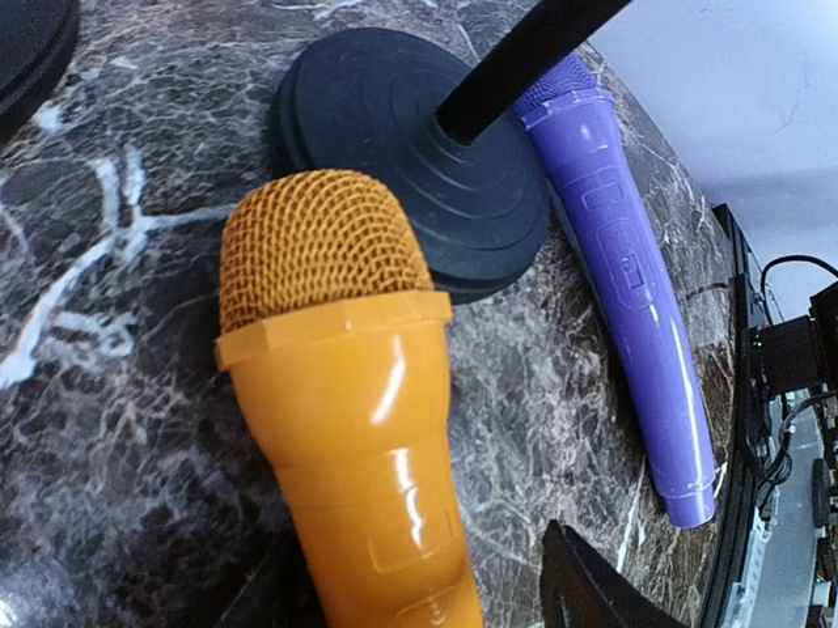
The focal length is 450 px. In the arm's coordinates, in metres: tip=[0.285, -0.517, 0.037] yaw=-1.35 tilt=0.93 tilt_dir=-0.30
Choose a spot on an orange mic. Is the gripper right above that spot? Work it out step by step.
Orange mic: pixel (338, 393)
Where the gripper would land: (418, 554)
Gap right in the picture ≈ -0.030 m
Gap up in the picture ≈ 0.031 m
Picture right, in the arm's axes = (cos(yaw), sin(yaw)) = (cos(-1.35), sin(-1.35)) = (0.219, -0.976)
Picture up, in the arm's axes = (-sin(yaw), cos(yaw)) = (0.976, 0.219)
Move = gap right × picture right + gap up × picture up = -0.030 × (0.219, -0.976) + 0.031 × (0.976, 0.219) = (0.024, 0.036) m
Target = tip + move = (0.285, -0.517) + (0.024, 0.036) = (0.309, -0.481) m
Length of the move = √(0.024² + 0.036²) = 0.043 m
Lined up (within 0.02 m)? 0.043 ≥ 0.02, so no
